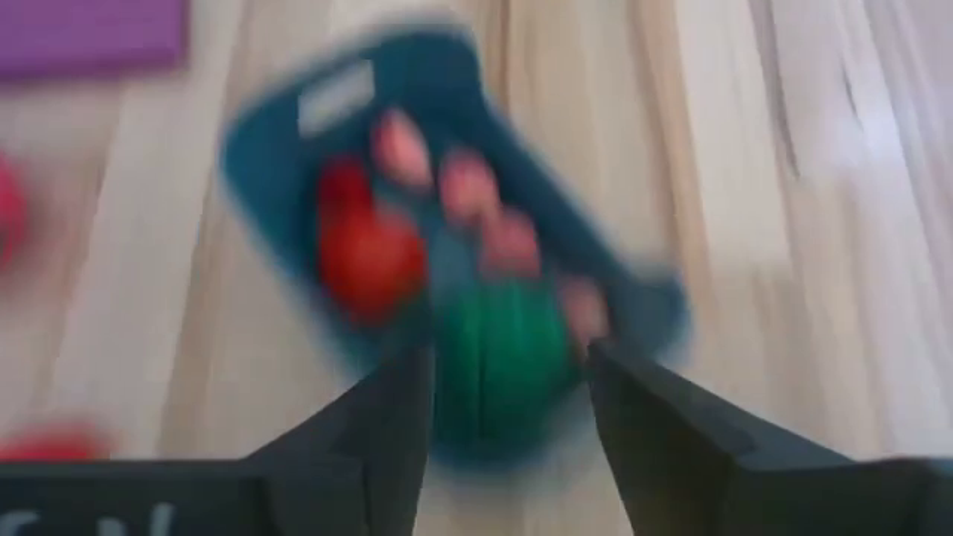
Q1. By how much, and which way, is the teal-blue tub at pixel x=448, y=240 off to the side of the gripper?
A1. 0.021 meters to the left.

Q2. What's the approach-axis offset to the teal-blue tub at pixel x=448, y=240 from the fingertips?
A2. ~0.089 meters.

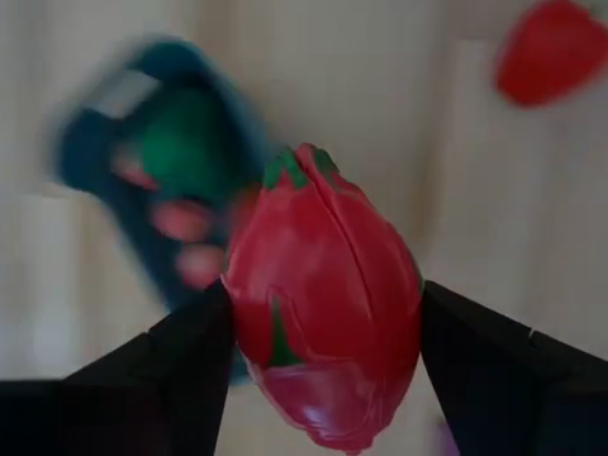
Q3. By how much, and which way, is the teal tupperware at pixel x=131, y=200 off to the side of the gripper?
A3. 0.103 meters to the left.

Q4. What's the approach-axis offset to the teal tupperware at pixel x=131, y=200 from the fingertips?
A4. ~0.136 meters.

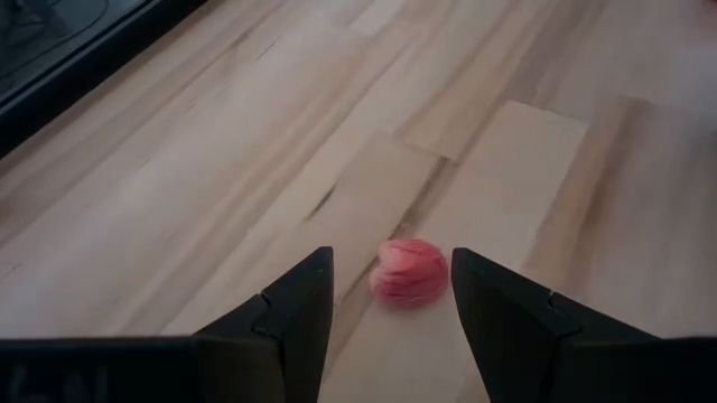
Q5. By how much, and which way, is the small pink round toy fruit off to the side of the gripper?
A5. 0.007 meters to the right.

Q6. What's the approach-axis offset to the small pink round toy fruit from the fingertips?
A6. ~0.020 meters.

